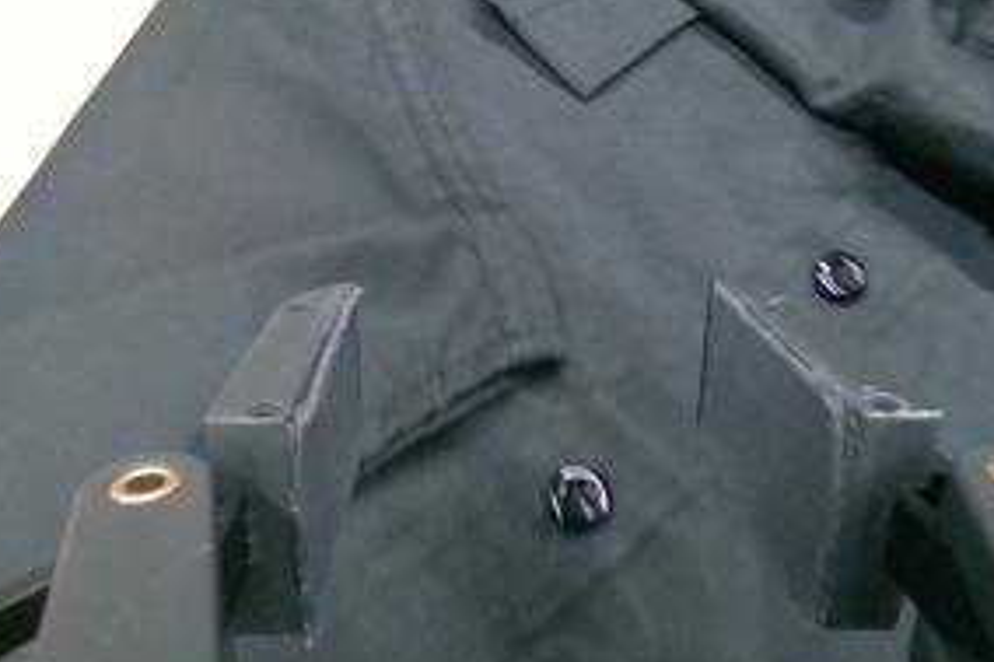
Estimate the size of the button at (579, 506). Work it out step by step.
Real size ≈ 1.1 cm
Opposite edges: (579, 467), (579, 530)
Size in the image = 530 - 467 = 63 px
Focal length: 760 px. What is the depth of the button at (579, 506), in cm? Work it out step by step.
Distance = focal length * real size / size in the image = 760 * 1.1 / 63 = 13.3 cm
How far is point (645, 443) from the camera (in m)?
0.142
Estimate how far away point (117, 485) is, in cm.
6.6
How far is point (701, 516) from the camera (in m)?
0.136
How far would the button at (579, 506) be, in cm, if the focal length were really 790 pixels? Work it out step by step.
Distance = focal length * real size / size in the image = 790 * 1.1 / 63 = 13.8 cm
